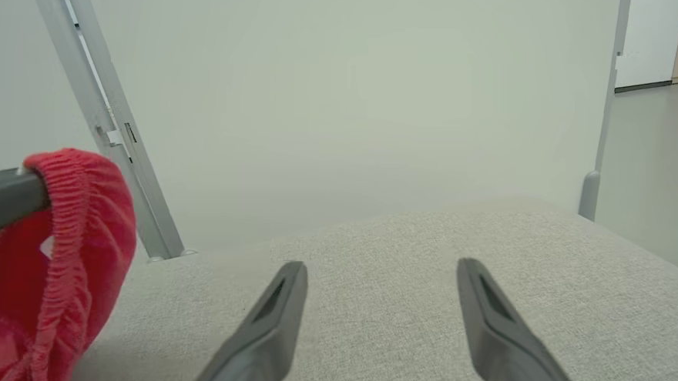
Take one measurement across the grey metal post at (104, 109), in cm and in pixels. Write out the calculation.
Actual span ~ 7.8 cm
Edge pixels: (84, 117), (126, 101)
Span in pixels = sqrt((126 - 84)**2 + (117 - 101)**2) = 45 px
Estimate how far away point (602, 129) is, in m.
0.863
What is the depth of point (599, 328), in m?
0.288
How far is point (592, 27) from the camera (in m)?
0.754
